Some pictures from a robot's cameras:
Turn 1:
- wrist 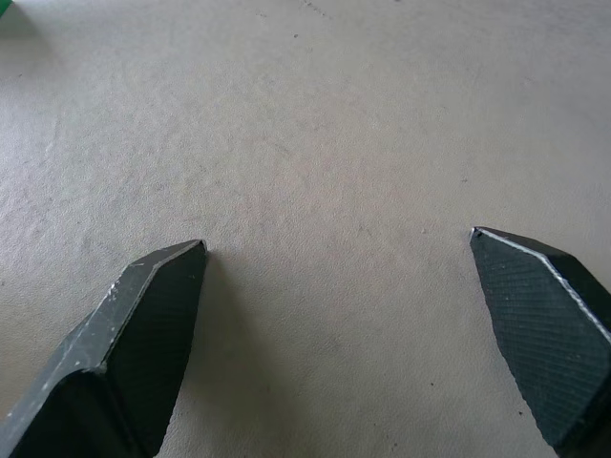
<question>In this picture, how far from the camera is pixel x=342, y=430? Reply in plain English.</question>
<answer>Looks like 8.1 cm.</answer>
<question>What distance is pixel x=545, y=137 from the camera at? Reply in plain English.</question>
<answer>Looks like 13.0 cm.</answer>
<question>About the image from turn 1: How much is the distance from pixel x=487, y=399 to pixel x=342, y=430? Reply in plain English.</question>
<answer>They're about 3.4 cm apart.</answer>
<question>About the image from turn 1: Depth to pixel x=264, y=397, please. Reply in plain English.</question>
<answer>Depth: 8.3 cm.</answer>
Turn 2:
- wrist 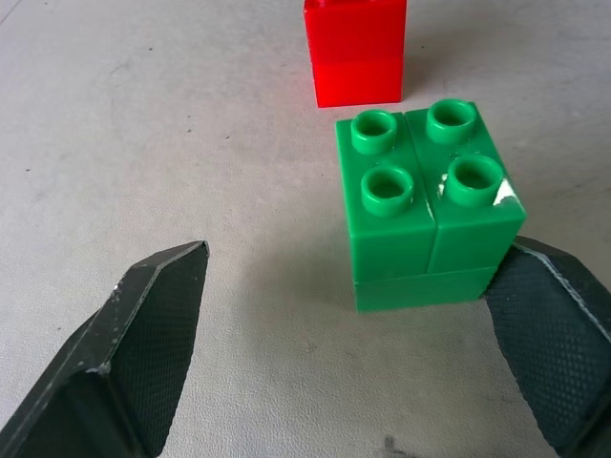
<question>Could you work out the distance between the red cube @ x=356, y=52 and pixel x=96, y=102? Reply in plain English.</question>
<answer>It's about 11.6 cm.</answer>
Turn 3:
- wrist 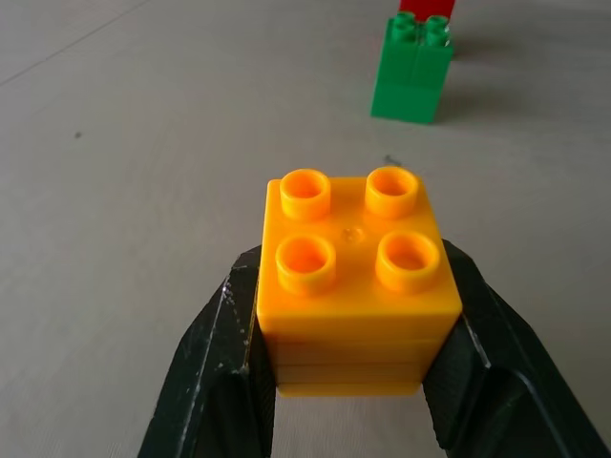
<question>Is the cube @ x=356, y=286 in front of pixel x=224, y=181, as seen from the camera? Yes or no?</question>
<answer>yes</answer>
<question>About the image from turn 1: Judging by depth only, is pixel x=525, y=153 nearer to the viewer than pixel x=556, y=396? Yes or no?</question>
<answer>no</answer>
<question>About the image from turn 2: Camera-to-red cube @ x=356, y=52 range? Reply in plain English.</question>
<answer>12.1 cm from the camera.</answer>
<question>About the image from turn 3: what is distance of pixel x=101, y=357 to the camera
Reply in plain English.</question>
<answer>11.8 cm.</answer>
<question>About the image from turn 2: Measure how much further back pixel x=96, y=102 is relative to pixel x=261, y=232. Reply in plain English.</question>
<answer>Roughly 4.7 cm.</answer>
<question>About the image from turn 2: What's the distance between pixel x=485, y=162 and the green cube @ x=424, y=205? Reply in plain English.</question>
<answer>~1.6 cm</answer>
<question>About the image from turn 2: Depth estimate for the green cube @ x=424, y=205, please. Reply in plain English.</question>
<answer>It's 7.1 cm away.</answer>
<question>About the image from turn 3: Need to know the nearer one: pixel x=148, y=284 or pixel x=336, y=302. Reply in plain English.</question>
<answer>Pixel x=336, y=302 is closer to the camera.</answer>
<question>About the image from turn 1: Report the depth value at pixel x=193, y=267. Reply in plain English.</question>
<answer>It's 8.3 cm away.</answer>
